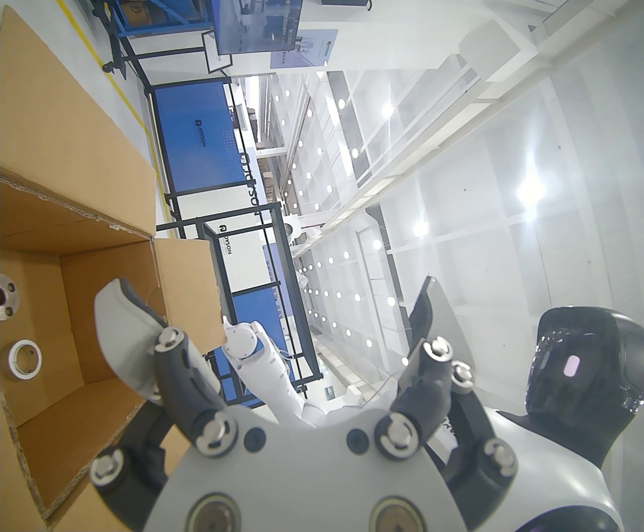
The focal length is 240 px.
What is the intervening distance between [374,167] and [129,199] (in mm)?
5655

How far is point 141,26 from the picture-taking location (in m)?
2.189

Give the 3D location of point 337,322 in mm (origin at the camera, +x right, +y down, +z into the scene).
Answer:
(862, 1489, 6888)

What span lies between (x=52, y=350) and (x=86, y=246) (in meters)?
0.159

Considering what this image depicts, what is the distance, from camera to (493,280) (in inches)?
148.19

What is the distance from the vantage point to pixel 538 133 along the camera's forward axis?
2.752m

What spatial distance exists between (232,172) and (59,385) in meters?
3.319

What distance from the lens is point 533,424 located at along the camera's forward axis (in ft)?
1.203

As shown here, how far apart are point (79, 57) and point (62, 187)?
8.206 ft

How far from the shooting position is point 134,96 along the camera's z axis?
260.8 cm

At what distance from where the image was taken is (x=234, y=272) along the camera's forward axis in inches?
125.95

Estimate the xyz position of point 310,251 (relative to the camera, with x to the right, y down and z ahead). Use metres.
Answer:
(0.074, -0.573, 7.178)

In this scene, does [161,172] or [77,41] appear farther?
[161,172]

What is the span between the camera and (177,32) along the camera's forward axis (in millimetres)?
2338

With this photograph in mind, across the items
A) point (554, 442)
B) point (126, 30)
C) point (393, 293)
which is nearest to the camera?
point (554, 442)

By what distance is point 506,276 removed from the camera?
3.581 m

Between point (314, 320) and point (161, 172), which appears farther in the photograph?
point (314, 320)

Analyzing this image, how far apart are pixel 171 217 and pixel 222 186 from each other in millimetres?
784

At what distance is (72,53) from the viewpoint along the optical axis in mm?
1461

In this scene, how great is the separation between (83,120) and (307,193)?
21.230 ft

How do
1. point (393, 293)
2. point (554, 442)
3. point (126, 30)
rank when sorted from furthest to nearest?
point (393, 293)
point (126, 30)
point (554, 442)

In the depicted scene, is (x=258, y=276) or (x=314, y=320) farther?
(x=314, y=320)

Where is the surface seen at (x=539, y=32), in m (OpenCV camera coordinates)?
(2.179, -2.237, 1.915)
